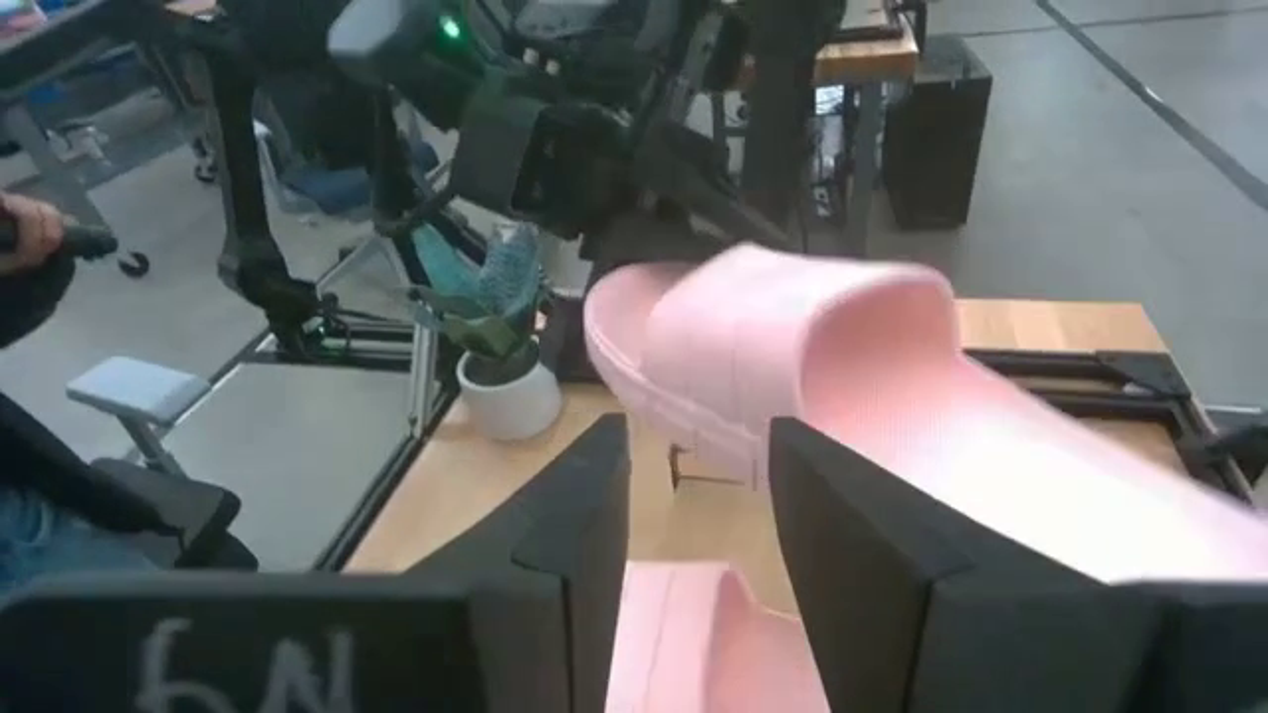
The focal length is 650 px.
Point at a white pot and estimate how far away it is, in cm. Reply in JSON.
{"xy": [512, 408], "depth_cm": 66.6}
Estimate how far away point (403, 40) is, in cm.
27.6
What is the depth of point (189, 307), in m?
2.98
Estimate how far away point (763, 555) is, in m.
0.54
